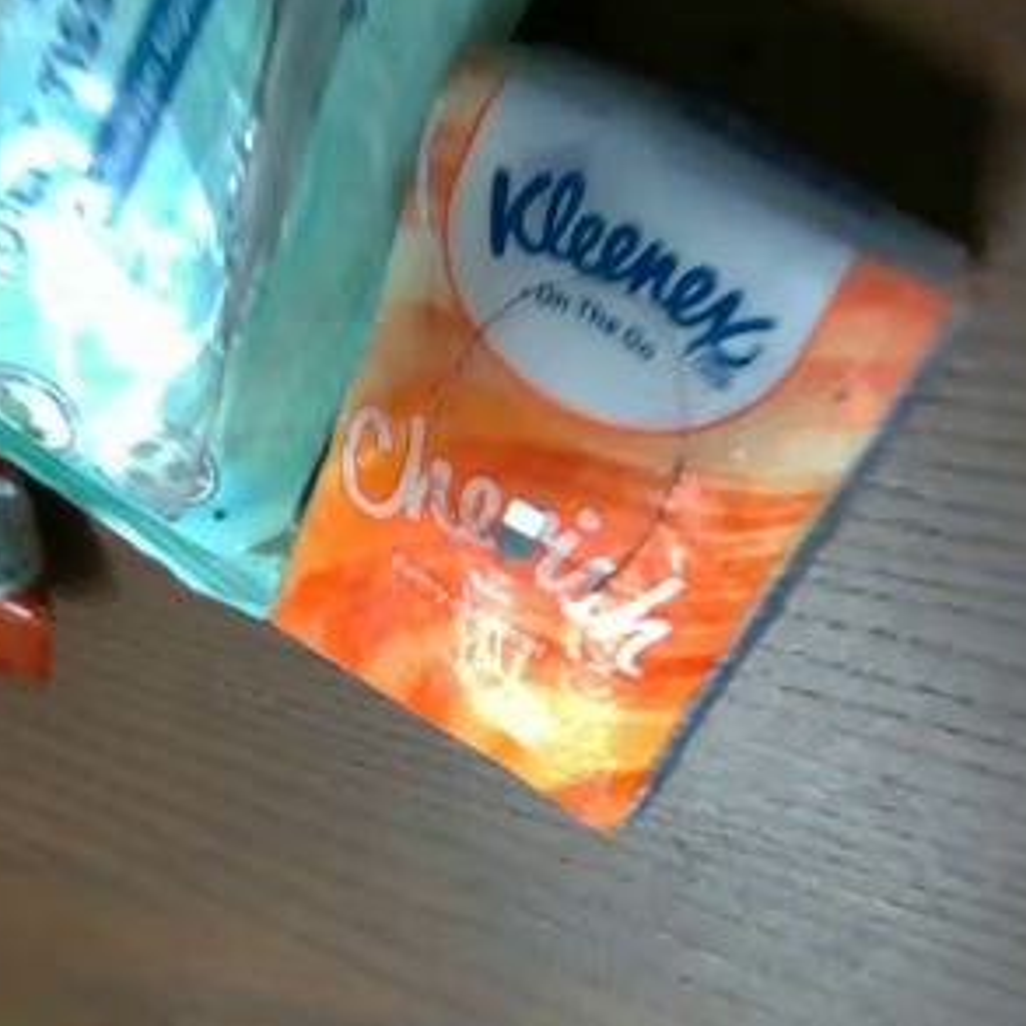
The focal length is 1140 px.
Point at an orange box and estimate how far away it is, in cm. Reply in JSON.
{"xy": [656, 334], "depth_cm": 10.3}
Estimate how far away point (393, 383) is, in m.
0.117
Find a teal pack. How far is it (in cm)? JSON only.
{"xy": [166, 99], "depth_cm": 10.2}
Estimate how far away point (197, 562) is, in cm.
14.8
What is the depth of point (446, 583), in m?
0.124
